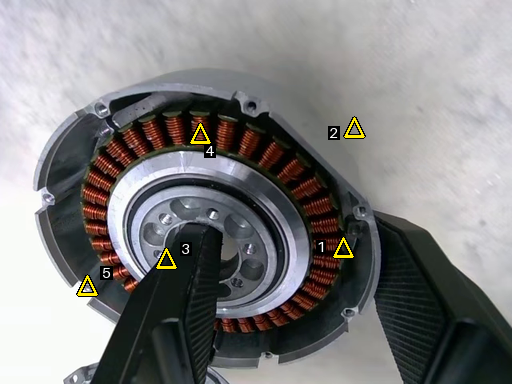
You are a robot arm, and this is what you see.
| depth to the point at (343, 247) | 8.3 cm |
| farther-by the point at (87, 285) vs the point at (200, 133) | 2.0 cm |
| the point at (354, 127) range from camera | 9.2 cm |
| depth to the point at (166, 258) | 7.6 cm |
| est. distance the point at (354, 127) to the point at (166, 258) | 6.4 cm |
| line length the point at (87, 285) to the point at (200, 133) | 6.0 cm |
